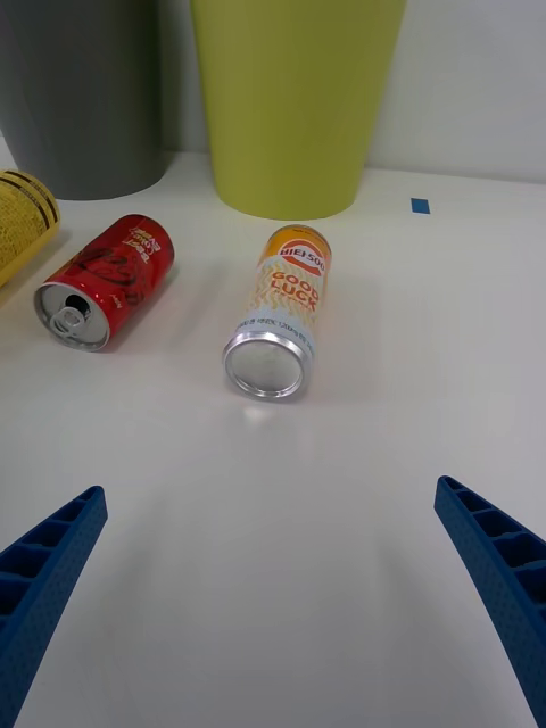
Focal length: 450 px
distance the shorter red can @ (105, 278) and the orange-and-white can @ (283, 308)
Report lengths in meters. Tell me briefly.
Between the shorter red can @ (105, 278) and the orange-and-white can @ (283, 308), the distance is 0.117 meters.

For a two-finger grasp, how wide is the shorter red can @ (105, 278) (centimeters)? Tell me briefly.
The real-world width of the shorter red can @ (105, 278) is close to 5.3 centimeters.

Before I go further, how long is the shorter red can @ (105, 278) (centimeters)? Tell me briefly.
The real-world length of the shorter red can @ (105, 278) comes to approximately 11.1 centimeters.

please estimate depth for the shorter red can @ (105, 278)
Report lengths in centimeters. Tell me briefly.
The z-distance from the camera to the shorter red can @ (105, 278) is 28.0 centimeters.

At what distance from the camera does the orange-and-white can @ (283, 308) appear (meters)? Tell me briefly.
The distance from the camera to the orange-and-white can @ (283, 308) is 0.256 meters.

